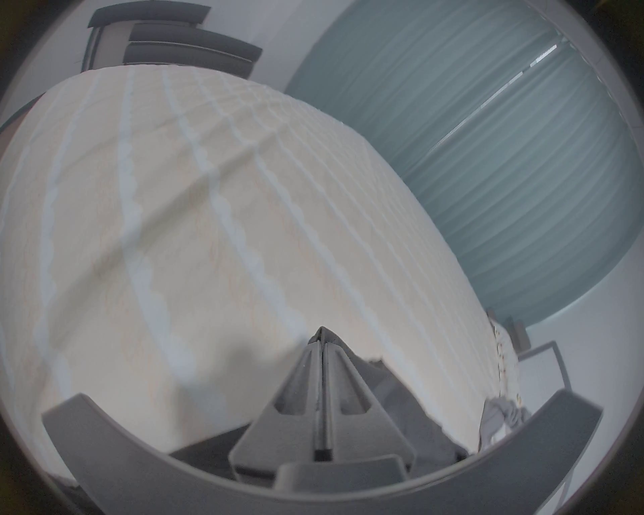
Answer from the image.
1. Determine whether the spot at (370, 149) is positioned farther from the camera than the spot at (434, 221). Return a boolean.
false
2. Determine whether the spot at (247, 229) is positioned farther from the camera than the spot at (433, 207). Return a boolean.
false
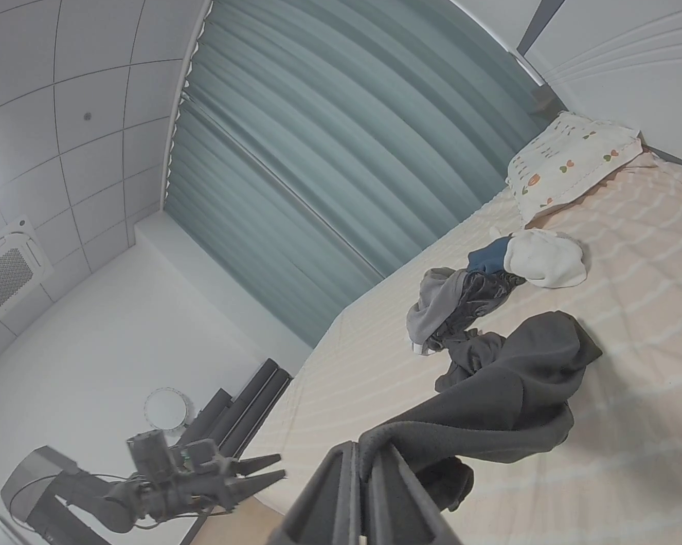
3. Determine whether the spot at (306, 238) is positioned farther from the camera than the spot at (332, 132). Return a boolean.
true
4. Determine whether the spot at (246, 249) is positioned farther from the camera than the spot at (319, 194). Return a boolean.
true
